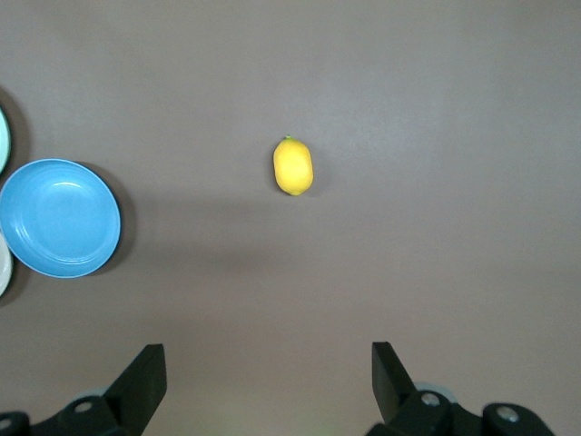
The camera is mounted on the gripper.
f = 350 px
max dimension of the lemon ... 96 mm
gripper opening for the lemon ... 61 mm
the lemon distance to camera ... 529 mm
